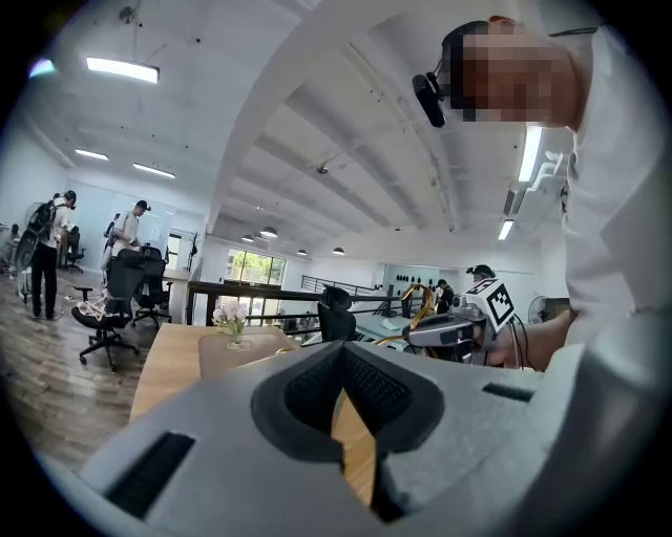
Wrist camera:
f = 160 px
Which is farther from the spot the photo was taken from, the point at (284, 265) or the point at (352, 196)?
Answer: point at (284, 265)
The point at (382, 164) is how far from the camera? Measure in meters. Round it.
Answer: 2.9
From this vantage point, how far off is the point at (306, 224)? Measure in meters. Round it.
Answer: 6.3
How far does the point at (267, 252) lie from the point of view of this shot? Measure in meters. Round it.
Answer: 6.4
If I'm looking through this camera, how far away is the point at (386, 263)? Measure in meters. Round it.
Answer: 6.0
